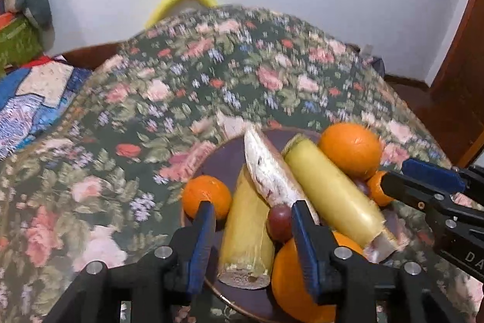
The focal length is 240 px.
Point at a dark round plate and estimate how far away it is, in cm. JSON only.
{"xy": [249, 310], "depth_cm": 13.3}
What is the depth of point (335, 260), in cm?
7.0
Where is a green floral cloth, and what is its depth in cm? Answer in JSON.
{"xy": [106, 176], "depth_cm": 19.2}
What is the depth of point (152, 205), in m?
0.186
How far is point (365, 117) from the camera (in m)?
0.339
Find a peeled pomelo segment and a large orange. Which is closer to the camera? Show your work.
Peeled pomelo segment: pixel (273, 168), depth ≈ 16.7 cm
Large orange: pixel (350, 151), depth ≈ 19.2 cm
Compare the depths: 16.7 < 19.2
Closer to the camera: peeled pomelo segment
